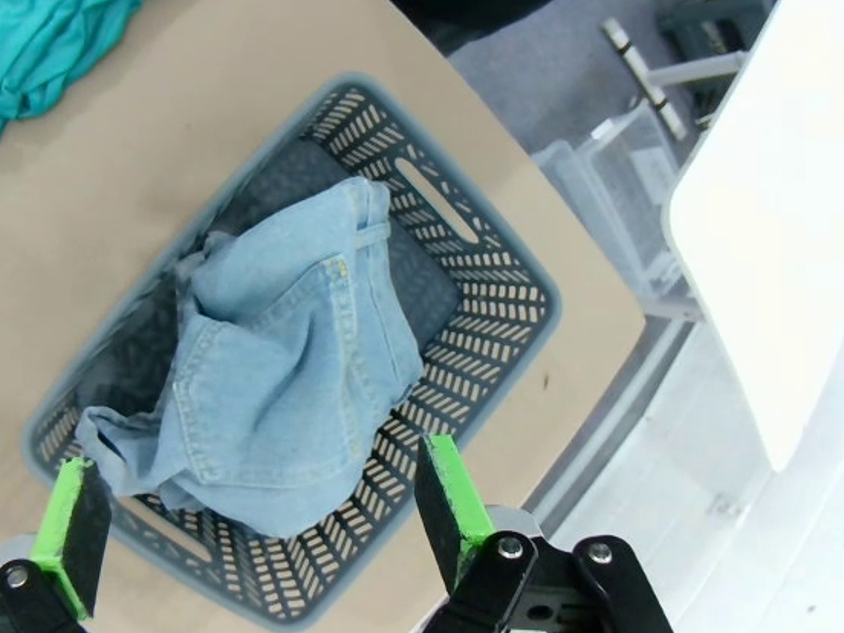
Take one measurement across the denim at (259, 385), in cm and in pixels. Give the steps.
Real span ≈ 26.1 cm
Edges: (181, 508), (385, 189)
Span in the image = √((385 − 181)² + (508 − 189)²) = 379 px
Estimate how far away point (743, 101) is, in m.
0.611
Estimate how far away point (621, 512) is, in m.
1.453
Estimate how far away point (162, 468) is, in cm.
29.4
